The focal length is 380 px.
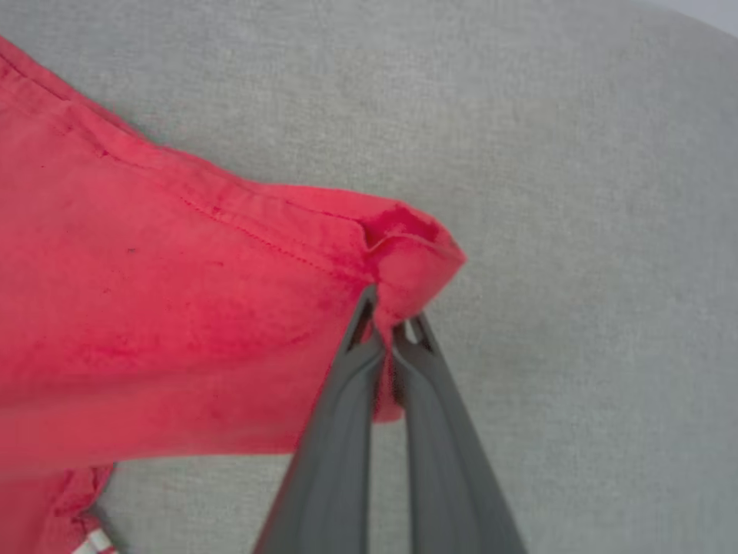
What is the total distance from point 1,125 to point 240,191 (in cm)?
13.4

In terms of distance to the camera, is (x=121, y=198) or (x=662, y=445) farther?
(x=662, y=445)

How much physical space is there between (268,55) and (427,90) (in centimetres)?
9.5

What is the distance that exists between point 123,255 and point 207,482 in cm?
12.6

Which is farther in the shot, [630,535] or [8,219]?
[630,535]

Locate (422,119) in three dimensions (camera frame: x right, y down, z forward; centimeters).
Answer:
(3.2, -9.3, 22.0)

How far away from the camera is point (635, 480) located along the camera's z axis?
0.221 metres

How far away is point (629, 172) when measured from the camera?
9.15 inches

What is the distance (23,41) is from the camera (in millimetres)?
206

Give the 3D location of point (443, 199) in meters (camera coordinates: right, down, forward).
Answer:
(0.043, -0.045, 0.216)

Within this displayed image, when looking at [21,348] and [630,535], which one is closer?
[21,348]

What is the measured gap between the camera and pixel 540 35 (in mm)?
239

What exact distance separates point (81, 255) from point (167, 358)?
2.72 inches

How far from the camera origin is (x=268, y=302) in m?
0.193

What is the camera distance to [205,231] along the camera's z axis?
0.643 ft

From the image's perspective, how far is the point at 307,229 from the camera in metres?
0.195

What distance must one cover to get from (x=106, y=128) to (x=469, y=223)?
0.663 feet

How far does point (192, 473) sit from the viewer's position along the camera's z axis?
7.73 inches

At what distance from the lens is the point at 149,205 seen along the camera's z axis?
196 millimetres

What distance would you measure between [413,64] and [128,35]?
165mm

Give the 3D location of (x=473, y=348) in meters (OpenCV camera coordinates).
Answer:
(0.059, 0.041, 0.211)
